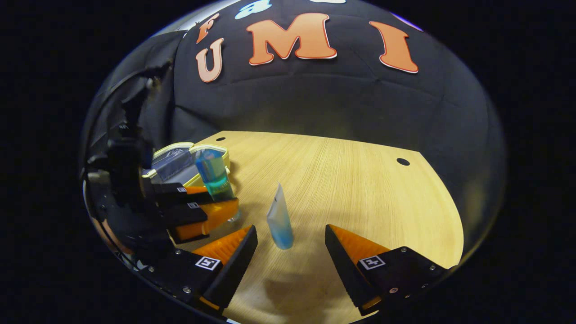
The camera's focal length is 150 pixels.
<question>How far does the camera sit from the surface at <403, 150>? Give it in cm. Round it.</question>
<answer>48 cm</answer>
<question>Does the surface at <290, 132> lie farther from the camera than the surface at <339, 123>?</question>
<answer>yep</answer>
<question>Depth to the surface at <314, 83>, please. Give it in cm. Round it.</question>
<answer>45 cm</answer>
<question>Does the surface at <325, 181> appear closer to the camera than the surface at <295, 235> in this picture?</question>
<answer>nope</answer>
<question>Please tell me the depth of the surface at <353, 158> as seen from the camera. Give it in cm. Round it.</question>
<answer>44 cm</answer>
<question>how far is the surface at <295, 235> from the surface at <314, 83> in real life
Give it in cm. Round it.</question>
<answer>54 cm</answer>
